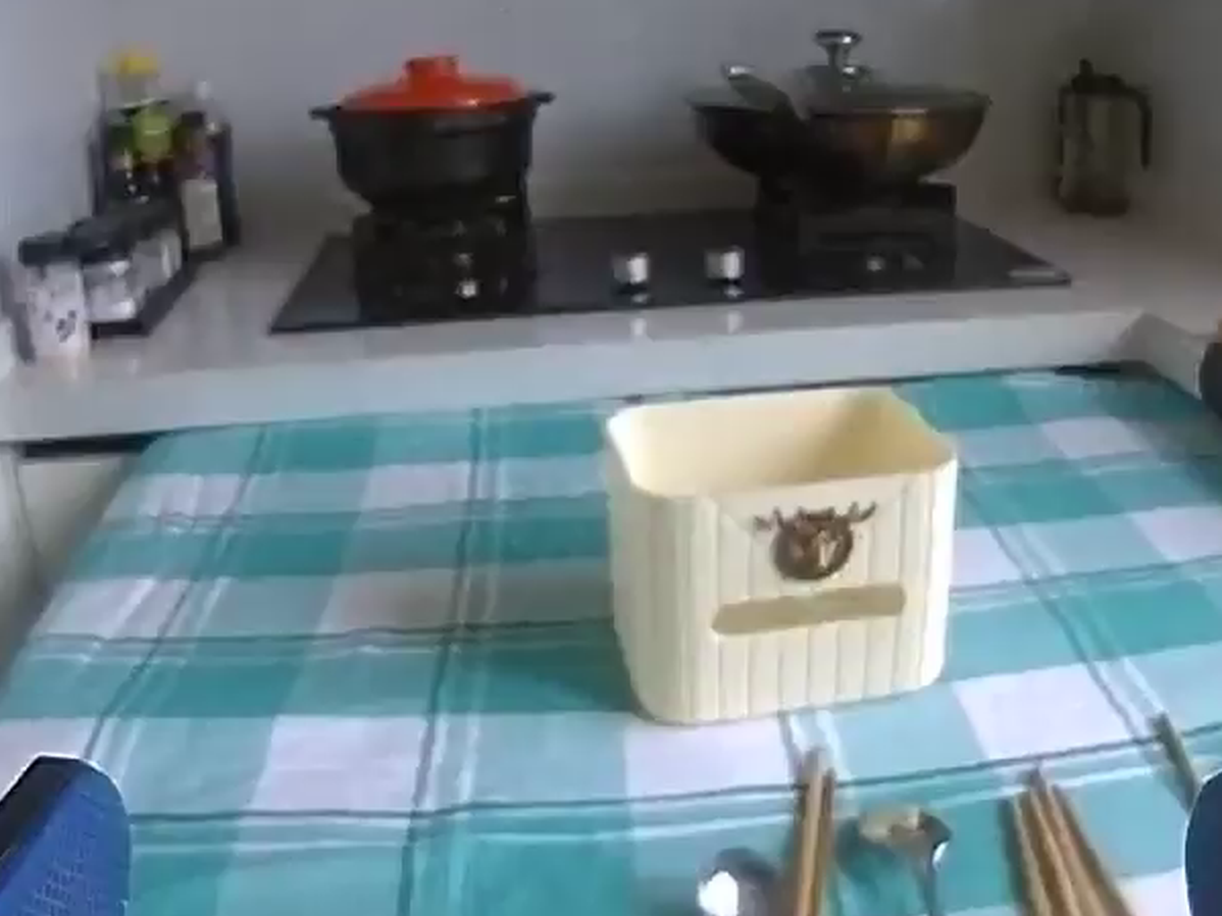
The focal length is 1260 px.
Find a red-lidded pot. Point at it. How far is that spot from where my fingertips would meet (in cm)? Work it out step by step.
Where the fingertips would meet: pixel (649, 740), depth ≈ 13.1 cm
Red-lidded pot: pixel (441, 133), depth ≈ 119.4 cm
Forward = object depth - fingertip depth = 119.4 - 13.1 = 106.3 cm
Right of the fingertips ≈ -20.4 cm
Down from the fingertips ≈ -30.5 cm
Total distance = √(forward² + right² + down²) = √(106.3² + (-20.4)² + (-30.5)²) = 112.5 cm
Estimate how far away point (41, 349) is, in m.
1.030
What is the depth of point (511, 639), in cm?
70.1
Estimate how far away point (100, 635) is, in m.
0.701
